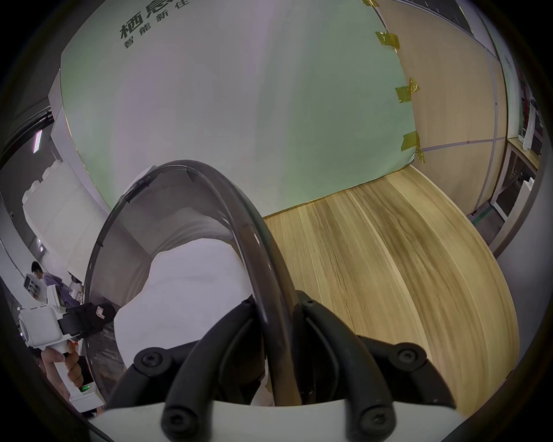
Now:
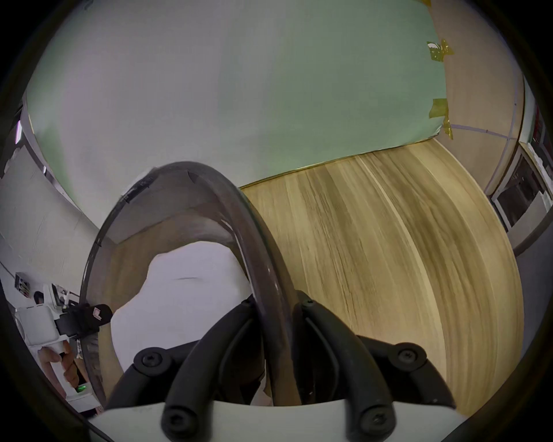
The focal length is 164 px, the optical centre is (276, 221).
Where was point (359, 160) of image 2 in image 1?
[348, 192]
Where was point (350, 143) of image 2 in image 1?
[341, 181]
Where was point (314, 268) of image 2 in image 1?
[318, 261]
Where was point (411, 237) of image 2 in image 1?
[381, 239]
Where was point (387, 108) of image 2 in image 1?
[365, 153]
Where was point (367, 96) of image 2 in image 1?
[349, 148]
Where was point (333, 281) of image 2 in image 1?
[330, 268]
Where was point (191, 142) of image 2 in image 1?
[236, 184]
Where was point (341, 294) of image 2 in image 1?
[336, 275]
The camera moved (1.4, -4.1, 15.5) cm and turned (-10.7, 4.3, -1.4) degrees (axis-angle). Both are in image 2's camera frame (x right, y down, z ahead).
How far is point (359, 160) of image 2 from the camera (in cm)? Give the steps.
Match in image 1: (348, 192)
Lens distortion: too large to triangulate
Depth ≈ 30.2 cm
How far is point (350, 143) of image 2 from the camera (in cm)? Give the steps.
Match in image 1: (341, 181)
Lens distortion: too large to triangulate
Depth ≈ 28.9 cm
